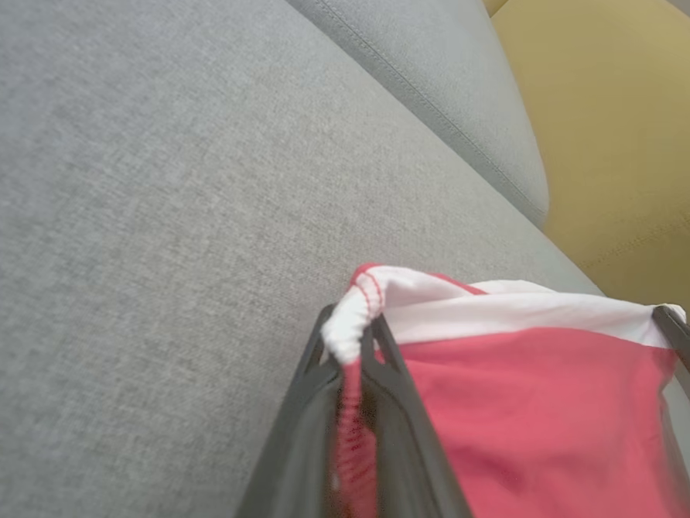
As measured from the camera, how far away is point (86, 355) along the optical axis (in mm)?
86

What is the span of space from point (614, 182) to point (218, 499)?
0.73 meters

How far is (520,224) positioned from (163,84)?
0.959 feet

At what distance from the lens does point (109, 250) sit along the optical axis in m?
0.10

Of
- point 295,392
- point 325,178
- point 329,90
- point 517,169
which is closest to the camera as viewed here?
point 295,392

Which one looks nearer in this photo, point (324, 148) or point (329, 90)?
point (324, 148)

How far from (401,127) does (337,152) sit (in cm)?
9.5

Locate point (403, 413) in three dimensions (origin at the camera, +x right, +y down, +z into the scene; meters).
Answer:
(0.011, 0.029, 0.069)

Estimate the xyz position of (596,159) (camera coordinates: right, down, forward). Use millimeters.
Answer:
(441, -175, 660)

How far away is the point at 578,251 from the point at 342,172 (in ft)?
1.91

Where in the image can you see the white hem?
[350,320]

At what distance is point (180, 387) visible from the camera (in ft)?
0.31

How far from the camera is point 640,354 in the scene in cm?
25.6

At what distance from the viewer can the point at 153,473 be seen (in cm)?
8.3

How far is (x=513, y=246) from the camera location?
28.1 cm

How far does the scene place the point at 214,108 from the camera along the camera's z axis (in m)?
0.15

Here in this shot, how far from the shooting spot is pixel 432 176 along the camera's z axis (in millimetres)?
252

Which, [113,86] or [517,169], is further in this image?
[517,169]
